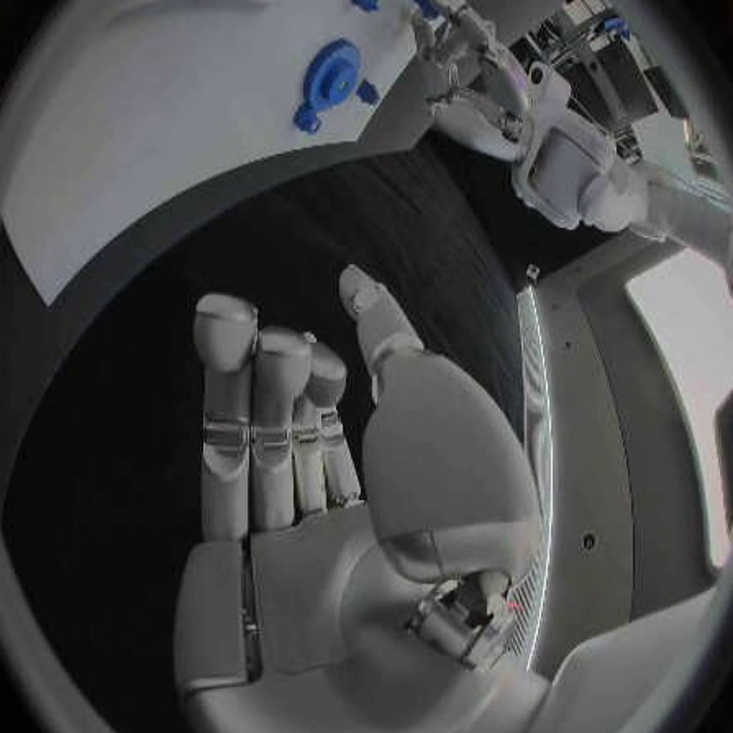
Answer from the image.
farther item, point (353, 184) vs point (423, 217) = Point (423, 217).
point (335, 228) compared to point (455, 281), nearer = Point (335, 228).
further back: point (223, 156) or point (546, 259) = Point (546, 259).
